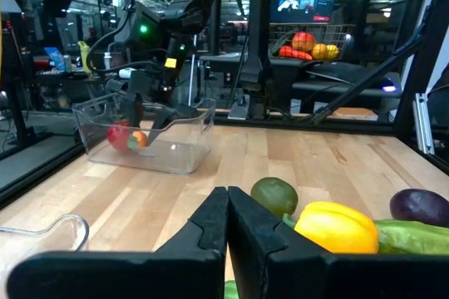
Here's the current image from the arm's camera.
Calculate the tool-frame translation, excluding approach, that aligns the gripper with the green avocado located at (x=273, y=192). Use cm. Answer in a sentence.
The in-plane displacement from the gripper axis to the green avocado located at (x=273, y=192) amounts to 8.4 cm to the right and 11.9 cm down.
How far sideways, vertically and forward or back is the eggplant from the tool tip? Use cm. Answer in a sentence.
Go 25.2 cm to the right, 11.6 cm down and 18.9 cm forward.
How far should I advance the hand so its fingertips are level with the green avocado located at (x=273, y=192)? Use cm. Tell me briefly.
22.8 cm forward.
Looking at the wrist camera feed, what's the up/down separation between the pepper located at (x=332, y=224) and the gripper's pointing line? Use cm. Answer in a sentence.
I'd say 9.9 cm down.
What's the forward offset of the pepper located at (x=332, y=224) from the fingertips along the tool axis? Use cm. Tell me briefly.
About 12.4 cm, forward only.
